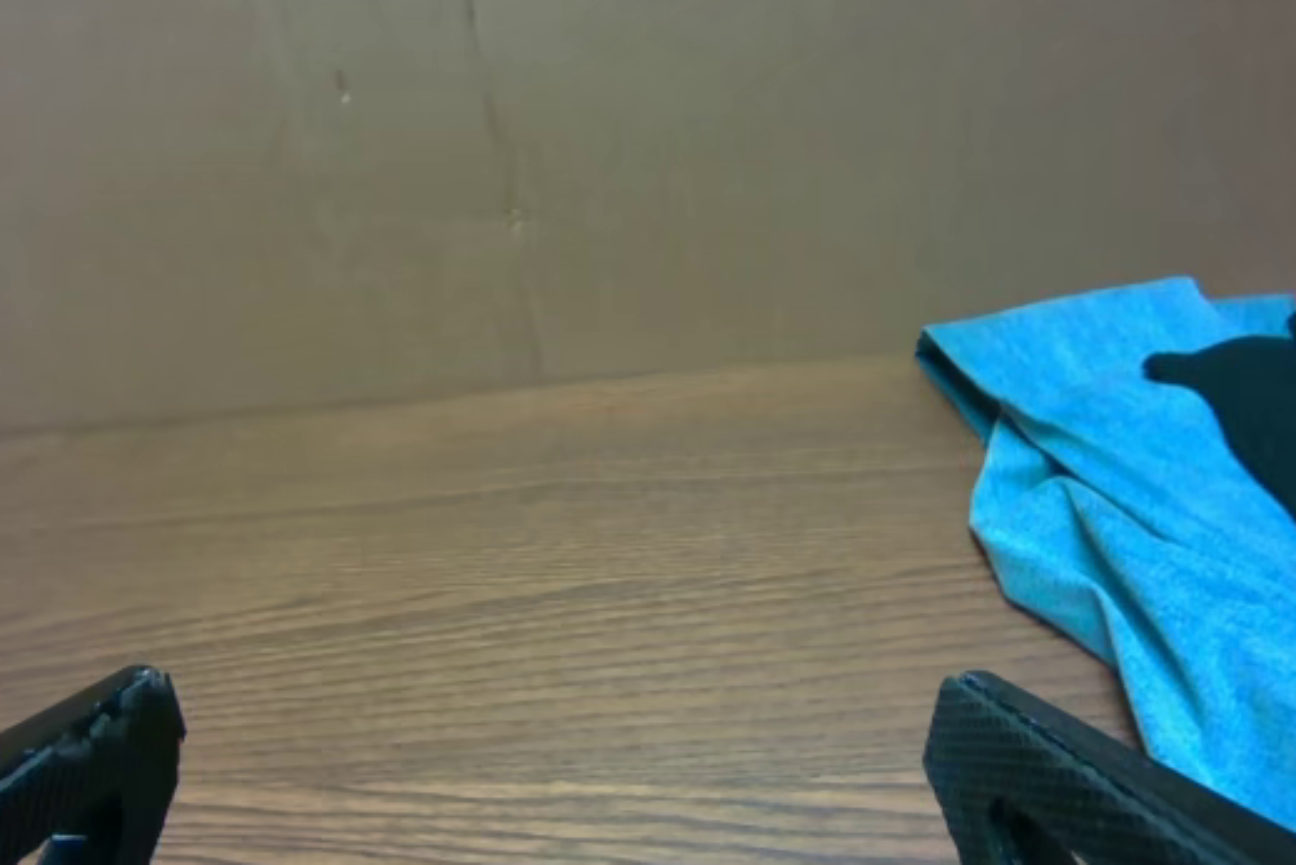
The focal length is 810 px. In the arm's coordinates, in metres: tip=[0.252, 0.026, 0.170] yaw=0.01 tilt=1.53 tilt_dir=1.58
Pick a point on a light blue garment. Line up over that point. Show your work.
Light blue garment: pixel (1122, 504)
Going straight down, the gripper lands: below the image
Offset right in the image ~ 0.224 m
Offset up in the image ~ 0.225 m
Image right, in the arm's axes = (cos(yaw), sin(yaw)) = (cos(0.01), sin(0.01)) = (1.000, 0.010)
Image up, in the arm's axes = (-sin(yaw), cos(yaw)) = (-0.010, 1.000)
Move = offset right * image right + offset up * image up = 0.224 * (1.000, 0.010) + 0.225 * (-0.010, 1.000) = (0.222, 0.227) m
Target = tip + move = (0.252, 0.026) + (0.222, 0.227) = (0.474, 0.253) m
Distance to move = sqrt(0.222**2 + 0.227**2) = 0.318 m
Lined up already (within 0.02 m)? 0.318 >= 0.02, so no
